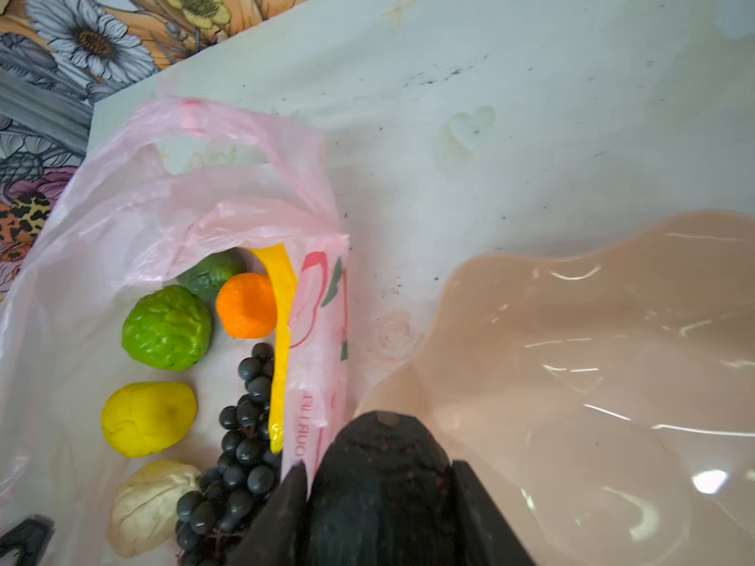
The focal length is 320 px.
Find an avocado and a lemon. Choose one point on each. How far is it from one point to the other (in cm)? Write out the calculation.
Avocado: pixel (380, 520), depth ~ 7.0 cm
Lemon: pixel (150, 411), depth ~ 28.2 cm
Offset in the image plane ~ 20.9 cm
Depth offset = 28.2 - 7.0 = 21.2 cm
Distance = sqrt(offset in the image plane**2 + depth offset**2) = sqrt(20.9**2 + 21.2**2) = 29.8 cm
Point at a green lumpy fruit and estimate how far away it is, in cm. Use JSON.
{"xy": [165, 337], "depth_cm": 27.9}
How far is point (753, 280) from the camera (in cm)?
12.7
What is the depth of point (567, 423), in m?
0.190
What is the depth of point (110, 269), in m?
0.200
